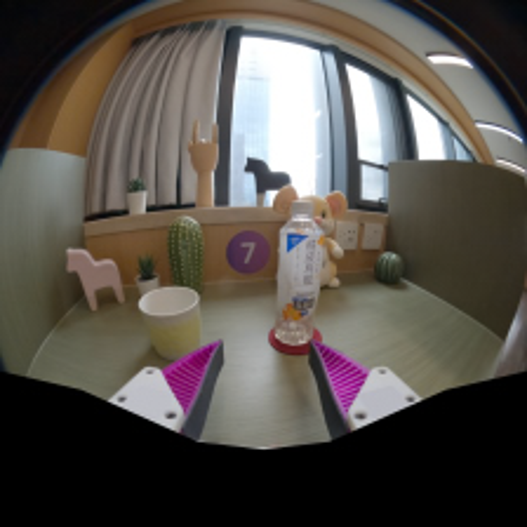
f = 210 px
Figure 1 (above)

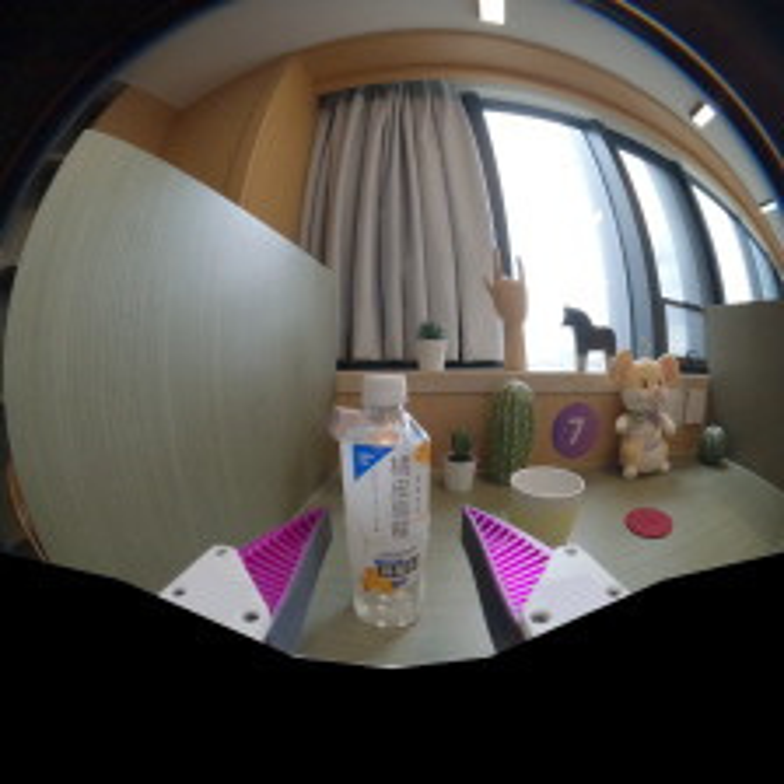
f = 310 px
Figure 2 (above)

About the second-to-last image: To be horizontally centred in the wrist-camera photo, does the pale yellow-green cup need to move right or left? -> right
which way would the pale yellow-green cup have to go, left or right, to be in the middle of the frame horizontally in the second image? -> left
